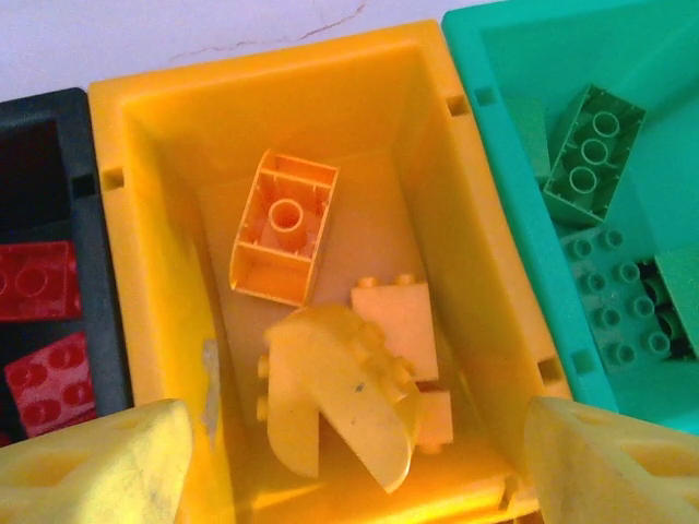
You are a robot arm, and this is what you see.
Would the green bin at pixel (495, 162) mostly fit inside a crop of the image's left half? no
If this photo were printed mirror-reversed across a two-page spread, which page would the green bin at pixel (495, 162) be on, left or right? left
